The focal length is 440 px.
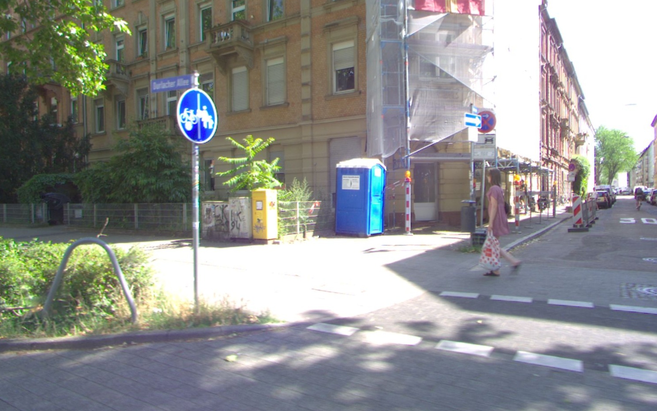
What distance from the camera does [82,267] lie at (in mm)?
5458

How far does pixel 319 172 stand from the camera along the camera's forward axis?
17.9 m

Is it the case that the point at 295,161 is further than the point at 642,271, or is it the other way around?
the point at 295,161

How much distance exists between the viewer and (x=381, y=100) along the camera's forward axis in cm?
1366

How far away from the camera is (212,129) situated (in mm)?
5287

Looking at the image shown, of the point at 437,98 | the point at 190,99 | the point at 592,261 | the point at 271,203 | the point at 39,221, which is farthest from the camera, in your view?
the point at 39,221

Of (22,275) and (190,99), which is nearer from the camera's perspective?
(190,99)

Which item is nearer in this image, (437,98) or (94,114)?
(437,98)

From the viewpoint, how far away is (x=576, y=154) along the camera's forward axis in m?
60.4

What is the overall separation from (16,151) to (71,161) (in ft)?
8.49

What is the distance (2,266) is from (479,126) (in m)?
9.67

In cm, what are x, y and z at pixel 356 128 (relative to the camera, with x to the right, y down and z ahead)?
(111, -291, 1685)

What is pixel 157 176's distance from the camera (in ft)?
53.6

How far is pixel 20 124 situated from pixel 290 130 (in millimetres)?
14248

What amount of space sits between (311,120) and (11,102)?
638 inches

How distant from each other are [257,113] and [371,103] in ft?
22.4

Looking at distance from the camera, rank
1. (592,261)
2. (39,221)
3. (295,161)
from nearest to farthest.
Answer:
(592,261)
(295,161)
(39,221)

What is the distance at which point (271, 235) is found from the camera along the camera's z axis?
11.1 meters

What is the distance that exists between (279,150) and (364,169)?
761 centimetres

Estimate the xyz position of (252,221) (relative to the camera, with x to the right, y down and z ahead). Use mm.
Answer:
(-1942, 395, 11305)

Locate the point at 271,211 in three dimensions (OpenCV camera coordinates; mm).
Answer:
(-1432, 143, 11113)

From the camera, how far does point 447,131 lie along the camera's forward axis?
1382cm

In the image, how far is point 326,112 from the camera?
17.6m
